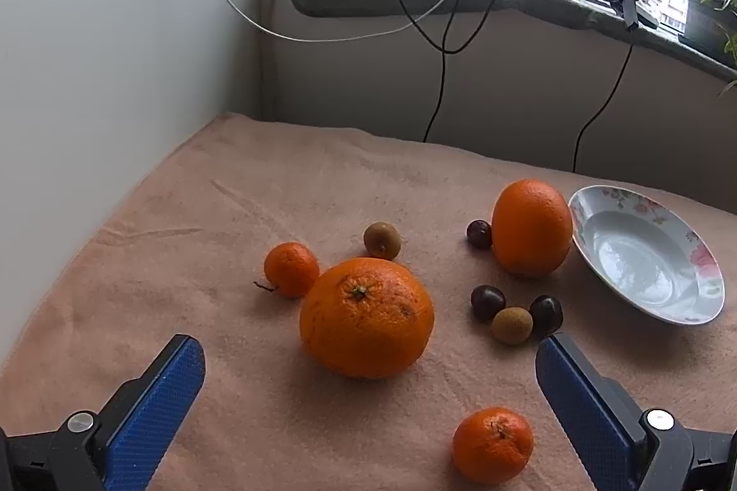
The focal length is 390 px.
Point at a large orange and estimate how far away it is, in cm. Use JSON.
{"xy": [366, 315], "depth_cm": 19.3}
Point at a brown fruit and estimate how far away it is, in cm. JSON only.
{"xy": [512, 327], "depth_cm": 23.3}
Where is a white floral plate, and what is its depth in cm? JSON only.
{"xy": [640, 249], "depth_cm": 32.2}
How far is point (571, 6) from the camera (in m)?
0.436
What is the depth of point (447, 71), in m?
0.516
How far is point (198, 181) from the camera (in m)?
0.352
